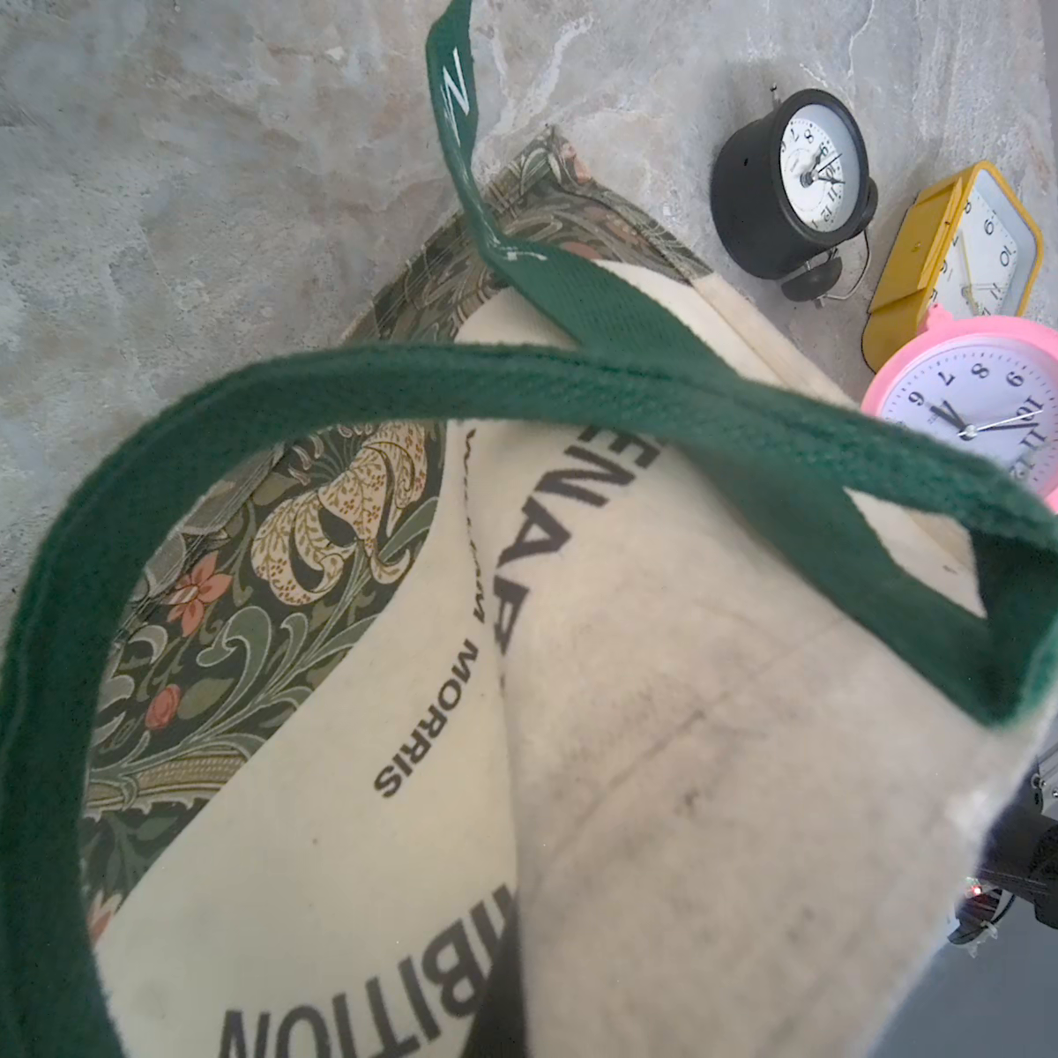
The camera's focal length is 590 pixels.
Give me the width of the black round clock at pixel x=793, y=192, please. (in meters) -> approx. 0.10 m
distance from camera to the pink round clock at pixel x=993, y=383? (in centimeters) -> approx. 33 cm
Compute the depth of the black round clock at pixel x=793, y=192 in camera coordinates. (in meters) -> approx. 0.37 m
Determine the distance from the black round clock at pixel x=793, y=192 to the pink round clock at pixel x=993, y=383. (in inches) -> approx. 6 in
